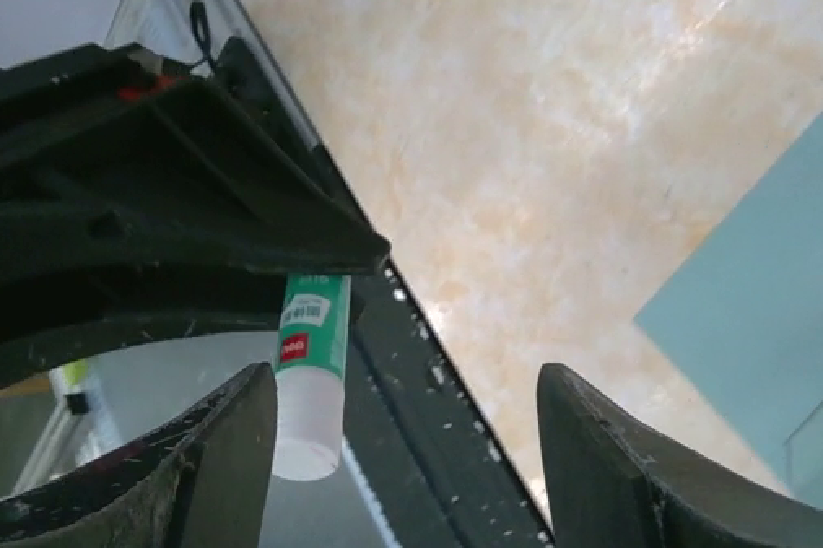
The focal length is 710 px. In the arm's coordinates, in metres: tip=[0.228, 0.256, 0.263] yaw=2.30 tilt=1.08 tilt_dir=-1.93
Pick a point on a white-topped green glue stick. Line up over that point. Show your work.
White-topped green glue stick: at (313, 327)
Going straight down, the gripper lands at: (747, 336)
Gap right in the picture ≈ -0.048 m
Gap up in the picture ≈ 0.008 m
Picture right, in the arm's axes = (cos(yaw), sin(yaw)) = (cos(2.30), sin(2.30)) = (-0.666, 0.746)
Picture up, in the arm's axes = (-sin(yaw), cos(yaw)) = (-0.746, -0.666)
Move = gap right × picture right + gap up × picture up = -0.048 × (-0.666, 0.746) + 0.008 × (-0.746, -0.666) = (0.026, -0.041) m
Goal = tip + move = (0.228, 0.256) + (0.026, -0.041) = (0.254, 0.215) m
Distance to move = √(0.026² + (-0.041)²) = 0.049 m
Lined up before moving (within 0.02 m)? 0.049 ≥ 0.02, so no
